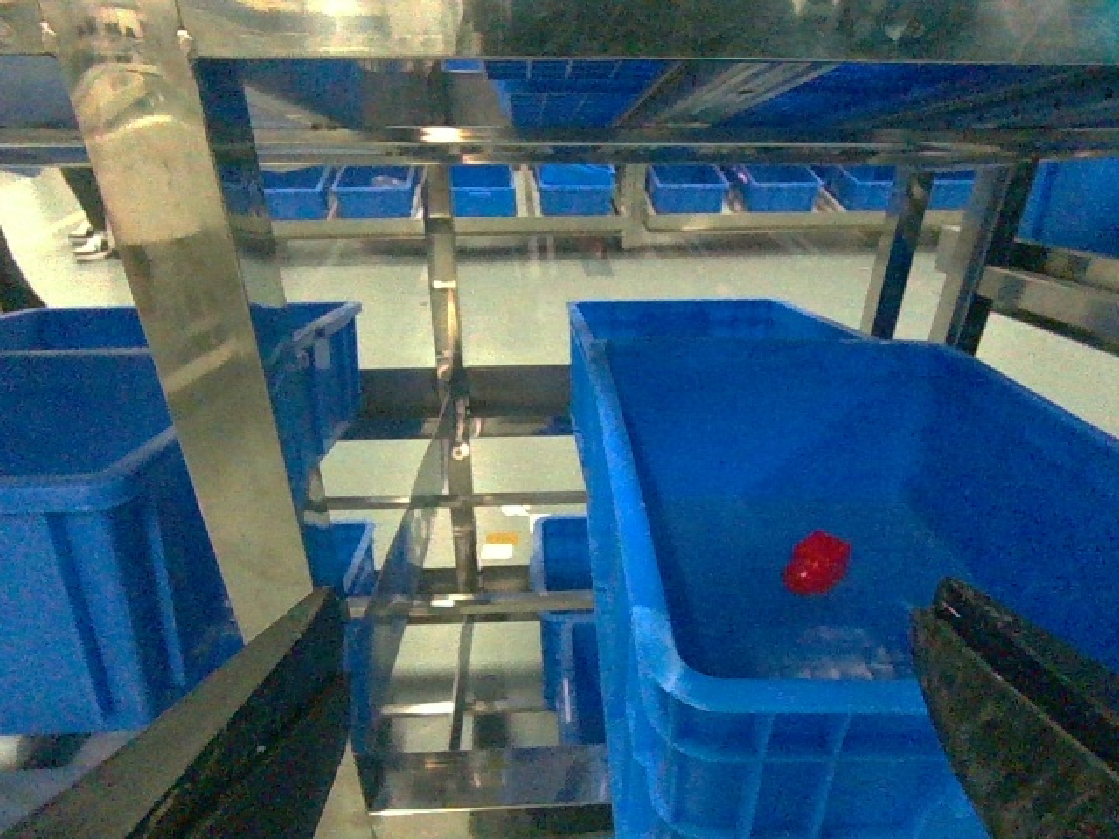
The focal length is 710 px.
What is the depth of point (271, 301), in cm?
25.6
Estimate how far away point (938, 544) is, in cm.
62.5
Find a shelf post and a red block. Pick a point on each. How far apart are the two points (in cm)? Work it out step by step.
Shelf post: pixel (166, 315), depth ≈ 23.5 cm
Red block: pixel (817, 560), depth ≈ 55.8 cm
Offset in the image plane ≈ 35.6 cm
Depth offset = 55.8 - 23.5 = 32.3 cm
Straight-line distance = √(offset in the image plane² + depth offset²) = √(35.6² + 32.3²) = 48.1 cm
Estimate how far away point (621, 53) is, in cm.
20.7
